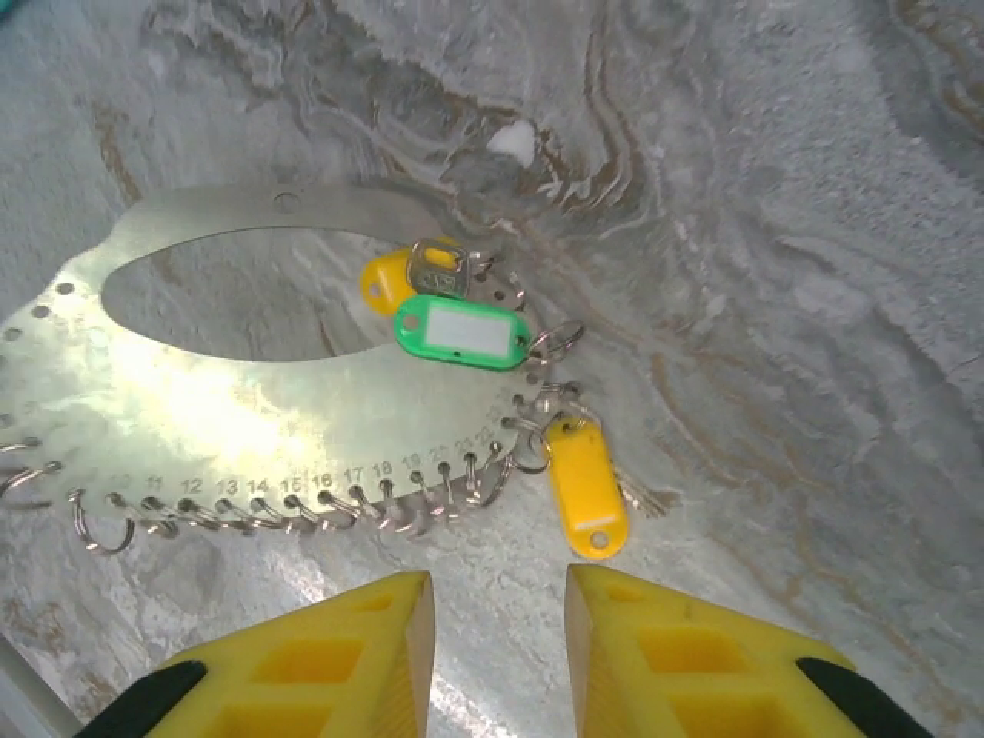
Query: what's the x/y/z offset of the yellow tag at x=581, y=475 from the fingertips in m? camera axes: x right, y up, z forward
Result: (0.029, -0.001, 0.110)
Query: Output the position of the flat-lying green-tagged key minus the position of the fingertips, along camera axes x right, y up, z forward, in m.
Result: (-0.019, 0.049, 0.117)
